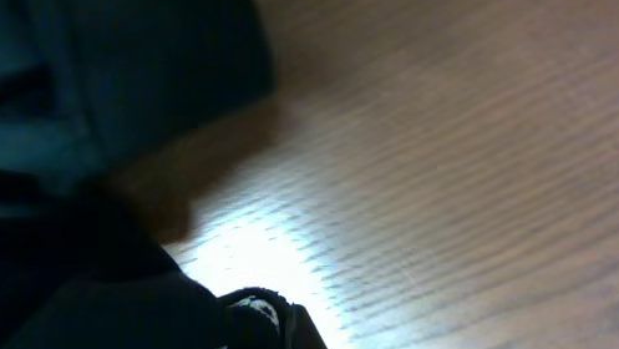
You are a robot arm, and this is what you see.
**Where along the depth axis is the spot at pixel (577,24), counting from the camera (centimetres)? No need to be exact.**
About 16 cm

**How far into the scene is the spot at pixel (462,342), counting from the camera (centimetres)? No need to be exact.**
About 19 cm

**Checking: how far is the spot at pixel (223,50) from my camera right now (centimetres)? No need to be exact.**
About 15 cm

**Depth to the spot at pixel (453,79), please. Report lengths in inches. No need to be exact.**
About 6 in

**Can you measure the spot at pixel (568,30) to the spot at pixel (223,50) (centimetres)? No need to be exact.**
About 13 cm

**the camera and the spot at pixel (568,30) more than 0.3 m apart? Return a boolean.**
False

